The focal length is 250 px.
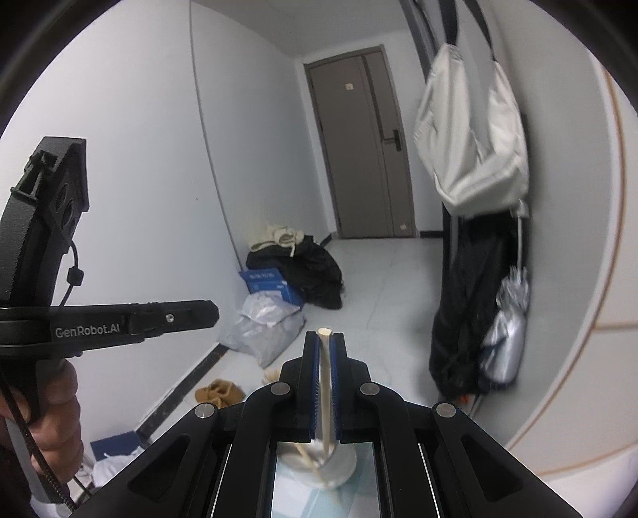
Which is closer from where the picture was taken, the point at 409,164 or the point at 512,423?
the point at 512,423

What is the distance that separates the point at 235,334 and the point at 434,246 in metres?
1.834

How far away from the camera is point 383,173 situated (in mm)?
2226

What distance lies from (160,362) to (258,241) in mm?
952

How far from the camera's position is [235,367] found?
1.184m

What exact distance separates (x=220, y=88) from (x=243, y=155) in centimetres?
52.1

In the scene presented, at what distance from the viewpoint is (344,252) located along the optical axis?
2357 mm

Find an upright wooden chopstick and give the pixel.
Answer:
[326, 383]

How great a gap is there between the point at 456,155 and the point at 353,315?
47.15 inches

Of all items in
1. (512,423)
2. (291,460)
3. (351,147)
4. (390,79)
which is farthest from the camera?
(351,147)

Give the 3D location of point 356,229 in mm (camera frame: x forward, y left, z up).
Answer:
(2647, -339, 506)

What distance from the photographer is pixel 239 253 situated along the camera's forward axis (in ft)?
4.778

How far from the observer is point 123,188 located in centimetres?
73.1

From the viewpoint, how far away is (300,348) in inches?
49.50

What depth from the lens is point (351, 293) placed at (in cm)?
167.1

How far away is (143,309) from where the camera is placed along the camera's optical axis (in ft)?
0.309

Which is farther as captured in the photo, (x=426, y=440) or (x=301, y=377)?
(x=301, y=377)

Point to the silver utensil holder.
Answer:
(331,466)

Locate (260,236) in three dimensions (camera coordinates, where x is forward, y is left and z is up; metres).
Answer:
(1.593, 0.433, 0.264)
